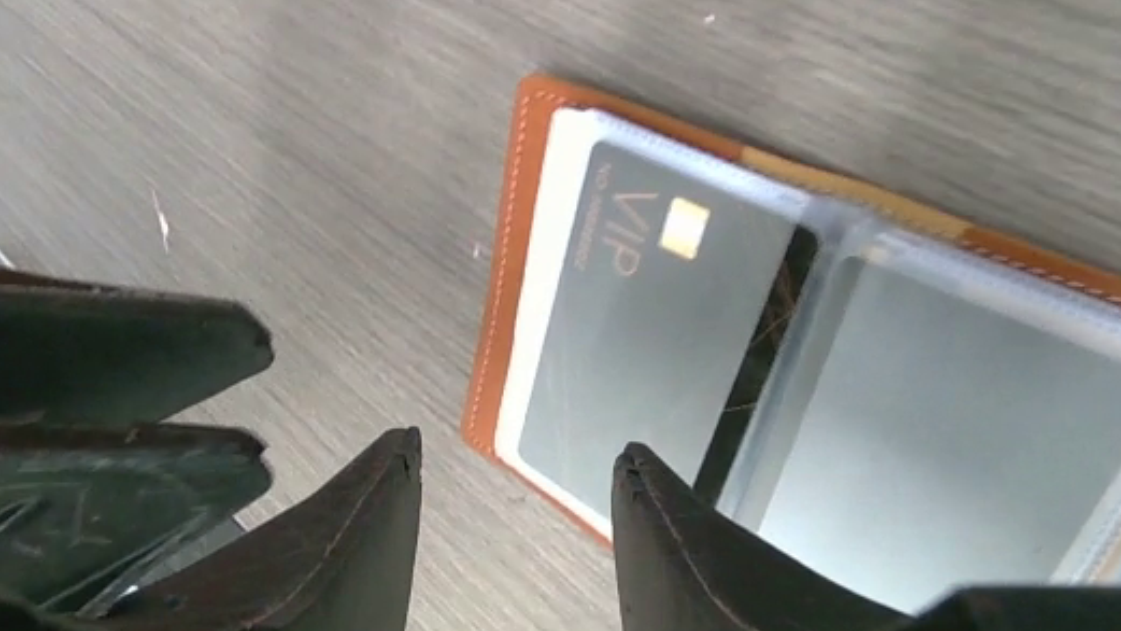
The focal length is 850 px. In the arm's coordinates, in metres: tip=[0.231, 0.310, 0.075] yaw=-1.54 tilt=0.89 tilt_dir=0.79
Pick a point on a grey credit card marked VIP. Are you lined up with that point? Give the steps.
Grey credit card marked VIP: pixel (676, 261)
Going straight down, the gripper lands at: (657, 389)
Error right in the picture ≈ 0.004 m
Error up in the picture ≈ 0.029 m
Picture right, in the arm's axes = (cos(yaw), sin(yaw)) = (cos(-1.54), sin(-1.54)) = (0.031, -1.000)
Picture up, in the arm's axes = (-sin(yaw), cos(yaw)) = (1.000, 0.031)
Move = error right · picture right + error up · picture up = 0.004 · (0.031, -1.000) + 0.029 · (1.000, 0.031) = (0.029, -0.003) m
Goal = tip + move = (0.231, 0.310) + (0.029, -0.003) = (0.260, 0.307) m
Length of the move = √(0.029² + (-0.003)²) = 0.029 m
Lined up (within 0.02 m)? 0.029 ≥ 0.02, so no
